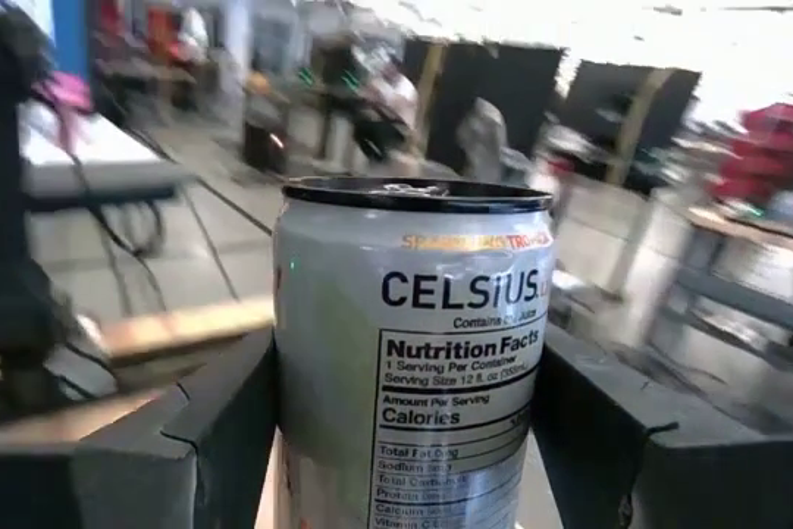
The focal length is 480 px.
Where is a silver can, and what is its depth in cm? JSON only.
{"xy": [416, 257], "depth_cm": 7.2}
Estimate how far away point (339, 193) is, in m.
0.077
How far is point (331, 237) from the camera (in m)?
0.076
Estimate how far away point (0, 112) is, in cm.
39.6
